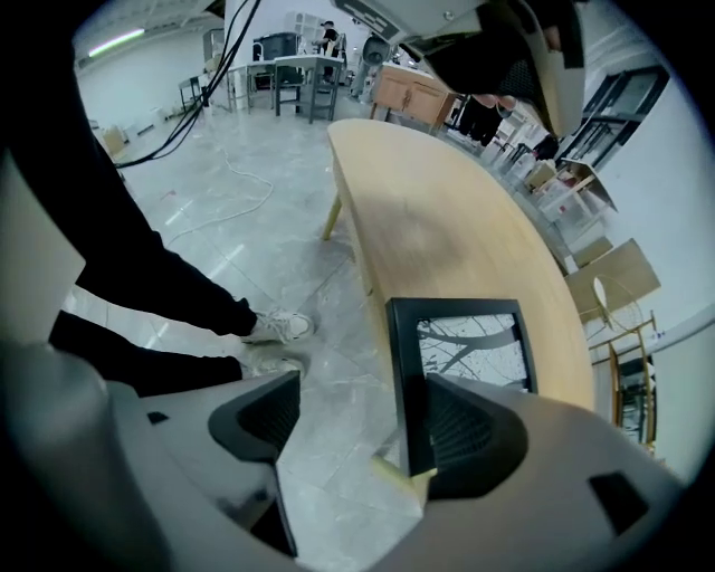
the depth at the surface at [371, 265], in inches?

Maybe 5.6 inches.

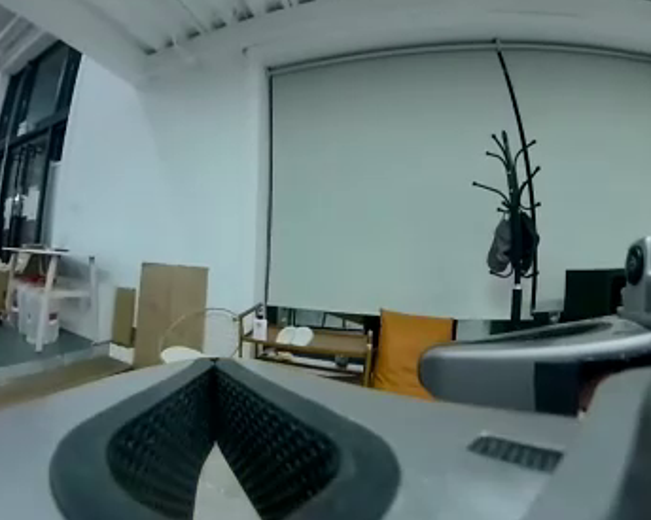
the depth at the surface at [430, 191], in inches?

Maybe 75.4 inches.

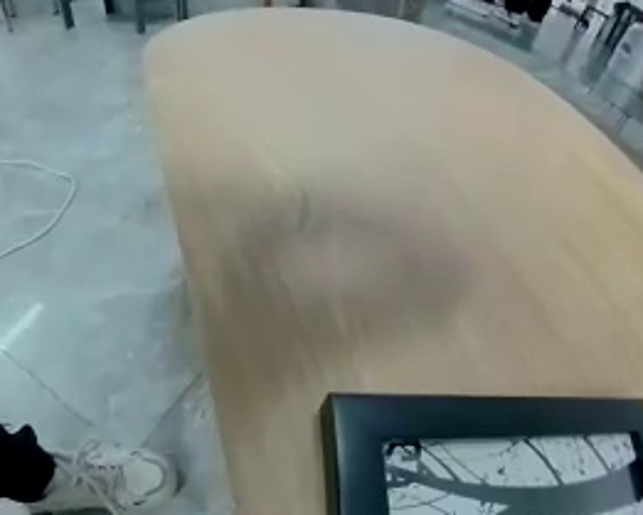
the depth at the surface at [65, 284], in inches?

Maybe 25.5 inches.

